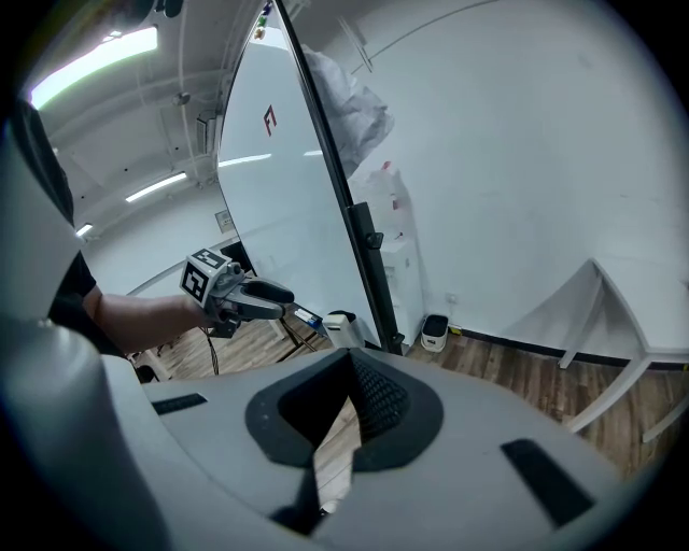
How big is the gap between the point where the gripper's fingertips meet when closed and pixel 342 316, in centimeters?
23.3

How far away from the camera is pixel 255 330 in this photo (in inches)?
86.35

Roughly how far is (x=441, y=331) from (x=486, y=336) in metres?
0.387

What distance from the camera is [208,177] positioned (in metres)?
3.053

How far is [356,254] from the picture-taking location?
257mm

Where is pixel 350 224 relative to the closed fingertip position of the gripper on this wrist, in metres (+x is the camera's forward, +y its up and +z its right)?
(0.125, 0.124, 0.012)

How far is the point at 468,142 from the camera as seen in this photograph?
1.942ft

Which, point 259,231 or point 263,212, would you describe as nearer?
point 263,212

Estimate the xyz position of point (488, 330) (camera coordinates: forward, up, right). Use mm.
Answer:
(974, -447, 1081)

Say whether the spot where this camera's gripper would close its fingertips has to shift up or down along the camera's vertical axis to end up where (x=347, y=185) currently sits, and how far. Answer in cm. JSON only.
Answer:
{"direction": "up", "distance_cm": 18.3}

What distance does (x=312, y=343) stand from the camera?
1.600 metres

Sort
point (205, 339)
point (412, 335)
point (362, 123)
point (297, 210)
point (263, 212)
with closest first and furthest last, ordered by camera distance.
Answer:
1. point (362, 123)
2. point (297, 210)
3. point (263, 212)
4. point (412, 335)
5. point (205, 339)

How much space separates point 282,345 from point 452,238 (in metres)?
1.992

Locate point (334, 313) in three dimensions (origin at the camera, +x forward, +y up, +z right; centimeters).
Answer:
(35.4, -9.2, -2.9)

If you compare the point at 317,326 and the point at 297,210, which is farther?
the point at 317,326

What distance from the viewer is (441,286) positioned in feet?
3.691

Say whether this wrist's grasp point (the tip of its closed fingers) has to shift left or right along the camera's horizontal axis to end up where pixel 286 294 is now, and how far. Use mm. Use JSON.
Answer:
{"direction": "left", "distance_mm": 111}

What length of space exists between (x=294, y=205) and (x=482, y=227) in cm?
100.1

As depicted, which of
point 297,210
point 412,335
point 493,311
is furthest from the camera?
point 412,335

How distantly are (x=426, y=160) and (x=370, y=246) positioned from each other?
952 mm

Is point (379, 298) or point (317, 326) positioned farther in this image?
point (317, 326)

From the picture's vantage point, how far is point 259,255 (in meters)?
0.834

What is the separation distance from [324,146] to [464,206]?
36.93 inches

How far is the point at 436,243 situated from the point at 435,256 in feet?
0.318

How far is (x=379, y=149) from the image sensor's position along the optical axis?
3.061 feet

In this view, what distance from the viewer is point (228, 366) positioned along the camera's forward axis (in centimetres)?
161.5

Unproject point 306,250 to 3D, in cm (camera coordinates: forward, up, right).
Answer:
(39.4, 5.6, -10.2)
